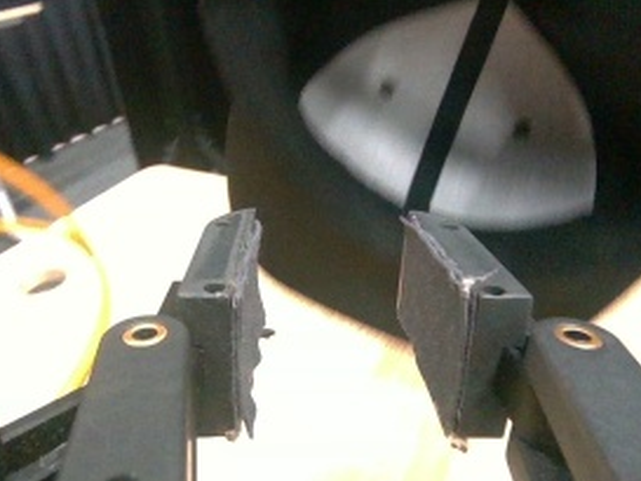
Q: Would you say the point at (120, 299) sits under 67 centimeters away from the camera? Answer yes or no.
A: Yes.
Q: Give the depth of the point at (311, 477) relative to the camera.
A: 30.4 centimeters, roughly.
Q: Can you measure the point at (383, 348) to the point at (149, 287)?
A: Somewhere around 22.4 centimeters.
